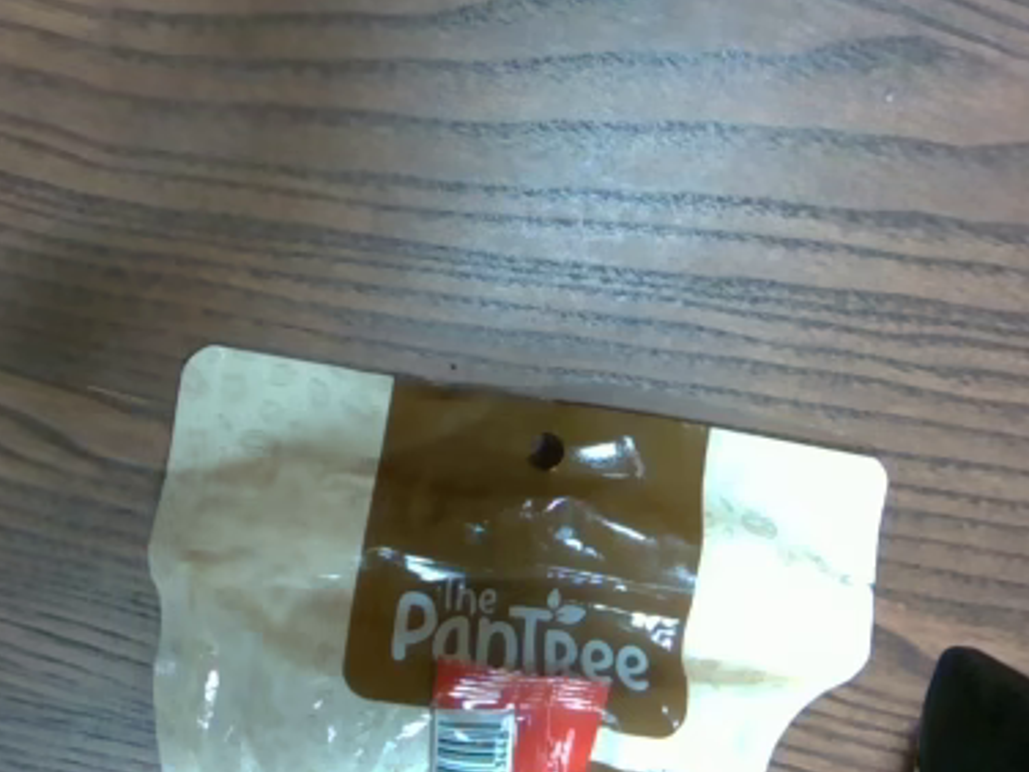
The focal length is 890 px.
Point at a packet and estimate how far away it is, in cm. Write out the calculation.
Position in the image: (411, 521)
Edge pixels: (162, 603), (803, 703)
Span in pixels = sqrt((803 - 162)**2 + (703 - 603)**2) = 649 px
True span ~ 13.8 cm
Depth = focal length * true span / span in pixels = 890 * 13.8 / 649 = 18.9 cm
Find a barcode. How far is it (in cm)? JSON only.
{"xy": [472, 735], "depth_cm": 17.2}
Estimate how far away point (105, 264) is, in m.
0.182
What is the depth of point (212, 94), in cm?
17.6
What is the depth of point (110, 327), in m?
0.184
